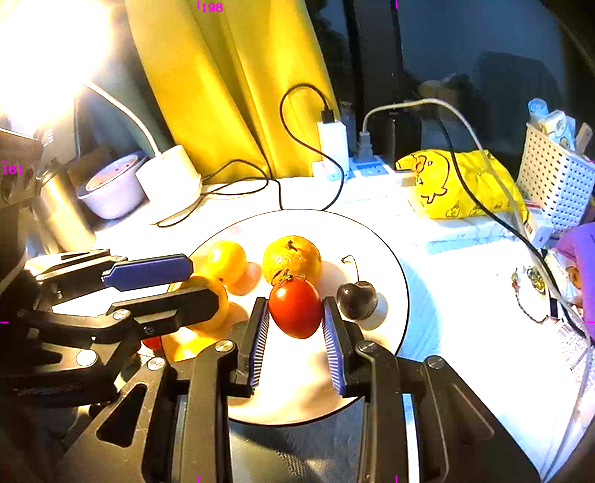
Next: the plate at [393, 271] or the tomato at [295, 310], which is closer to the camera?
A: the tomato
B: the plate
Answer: A
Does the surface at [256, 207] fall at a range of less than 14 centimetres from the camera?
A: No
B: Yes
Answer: A
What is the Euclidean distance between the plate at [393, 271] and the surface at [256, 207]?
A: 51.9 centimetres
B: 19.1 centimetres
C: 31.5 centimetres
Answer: B
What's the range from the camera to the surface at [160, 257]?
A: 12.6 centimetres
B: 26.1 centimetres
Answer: A
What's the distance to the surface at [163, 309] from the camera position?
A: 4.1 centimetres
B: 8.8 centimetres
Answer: B
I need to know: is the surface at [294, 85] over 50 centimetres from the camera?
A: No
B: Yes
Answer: A
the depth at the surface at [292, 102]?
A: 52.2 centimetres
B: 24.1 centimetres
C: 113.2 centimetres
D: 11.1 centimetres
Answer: B
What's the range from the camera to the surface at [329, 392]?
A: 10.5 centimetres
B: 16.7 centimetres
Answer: A
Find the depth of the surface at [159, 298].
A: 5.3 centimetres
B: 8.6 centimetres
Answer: B
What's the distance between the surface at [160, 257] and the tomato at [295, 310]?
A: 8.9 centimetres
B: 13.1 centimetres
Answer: A
